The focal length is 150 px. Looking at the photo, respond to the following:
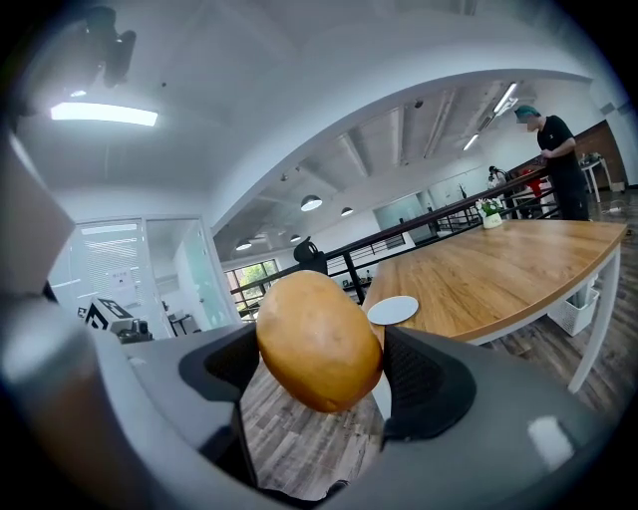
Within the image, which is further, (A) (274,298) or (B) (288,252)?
(B) (288,252)

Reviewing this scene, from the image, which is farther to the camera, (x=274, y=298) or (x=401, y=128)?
(x=401, y=128)

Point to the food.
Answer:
(319, 339)

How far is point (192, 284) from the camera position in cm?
254.8

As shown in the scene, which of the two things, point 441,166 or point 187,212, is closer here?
point 187,212

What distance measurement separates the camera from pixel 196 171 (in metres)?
2.185

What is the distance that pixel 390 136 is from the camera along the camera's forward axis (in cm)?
379.9

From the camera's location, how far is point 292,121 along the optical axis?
1.392 meters

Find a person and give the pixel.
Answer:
(553, 150)

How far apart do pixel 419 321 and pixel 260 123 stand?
252.0cm

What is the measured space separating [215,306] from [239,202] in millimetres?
1836

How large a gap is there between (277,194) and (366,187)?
3952mm

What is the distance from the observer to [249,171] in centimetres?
177.5

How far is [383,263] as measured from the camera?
1.109 m

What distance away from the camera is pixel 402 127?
3.155m

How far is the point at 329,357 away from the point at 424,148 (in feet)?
23.882

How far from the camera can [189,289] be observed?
267.6 cm

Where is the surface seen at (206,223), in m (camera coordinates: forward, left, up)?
(2.255, 2.019, 0.510)

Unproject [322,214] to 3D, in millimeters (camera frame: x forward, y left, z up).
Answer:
(7393, -56, 1900)
